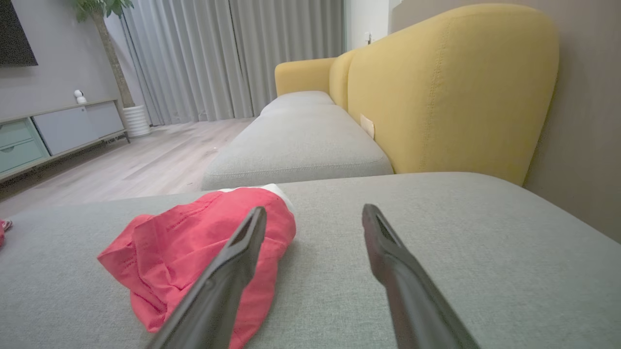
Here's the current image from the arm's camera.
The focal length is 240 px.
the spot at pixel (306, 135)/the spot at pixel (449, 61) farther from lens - the spot at pixel (306, 135)
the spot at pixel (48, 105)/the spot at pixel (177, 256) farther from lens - the spot at pixel (48, 105)
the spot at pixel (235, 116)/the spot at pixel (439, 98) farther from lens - the spot at pixel (235, 116)
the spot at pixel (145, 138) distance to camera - 2.898 metres
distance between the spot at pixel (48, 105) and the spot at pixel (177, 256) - 3.180 metres
